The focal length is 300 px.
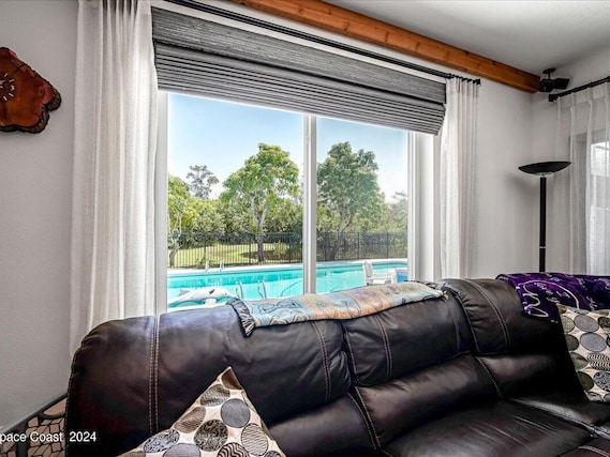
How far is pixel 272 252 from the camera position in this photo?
2.07 metres

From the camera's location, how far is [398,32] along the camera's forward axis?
220 centimetres

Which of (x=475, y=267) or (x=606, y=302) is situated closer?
(x=606, y=302)

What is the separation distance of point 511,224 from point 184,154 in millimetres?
2891

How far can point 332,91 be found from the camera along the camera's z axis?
2023 millimetres

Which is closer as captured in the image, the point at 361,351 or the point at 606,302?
the point at 361,351

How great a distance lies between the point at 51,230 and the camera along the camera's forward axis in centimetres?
138

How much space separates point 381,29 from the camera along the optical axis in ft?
6.99

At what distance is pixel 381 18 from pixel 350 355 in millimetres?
2175

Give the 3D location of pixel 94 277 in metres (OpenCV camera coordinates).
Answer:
(-0.98, 0.23, 1.37)

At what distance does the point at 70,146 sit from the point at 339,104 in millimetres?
1575

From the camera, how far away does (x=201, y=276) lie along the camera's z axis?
6.18 ft

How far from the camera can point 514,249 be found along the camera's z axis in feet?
9.64

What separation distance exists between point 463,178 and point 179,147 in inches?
84.6

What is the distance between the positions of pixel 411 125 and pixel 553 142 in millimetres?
1555

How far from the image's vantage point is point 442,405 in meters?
1.33

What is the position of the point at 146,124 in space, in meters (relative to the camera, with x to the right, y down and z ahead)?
(-0.80, -0.52, 1.49)

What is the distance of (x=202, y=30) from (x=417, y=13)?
4.69 feet

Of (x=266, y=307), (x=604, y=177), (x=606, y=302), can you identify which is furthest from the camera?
(x=604, y=177)

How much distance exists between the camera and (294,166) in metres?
2.14

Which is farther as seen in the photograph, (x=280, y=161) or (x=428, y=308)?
(x=280, y=161)

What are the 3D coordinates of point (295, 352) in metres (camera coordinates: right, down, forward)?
(-0.04, 0.46, 1.11)

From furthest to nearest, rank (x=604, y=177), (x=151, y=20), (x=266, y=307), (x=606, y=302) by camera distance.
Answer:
(x=604, y=177), (x=606, y=302), (x=151, y=20), (x=266, y=307)
